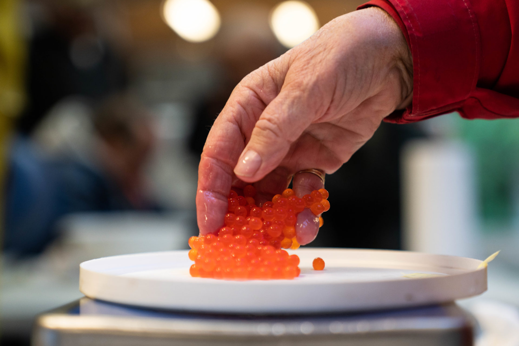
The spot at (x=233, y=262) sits 391 mm from the camera.
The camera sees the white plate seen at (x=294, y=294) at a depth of 319 mm.
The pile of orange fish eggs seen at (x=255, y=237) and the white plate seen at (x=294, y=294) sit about 115 mm from each other.
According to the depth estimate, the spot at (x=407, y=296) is 326 mm from the camera.
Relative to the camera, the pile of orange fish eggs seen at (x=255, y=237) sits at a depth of 430 mm.
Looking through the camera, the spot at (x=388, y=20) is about 434 mm away.
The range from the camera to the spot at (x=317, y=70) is 415 mm.
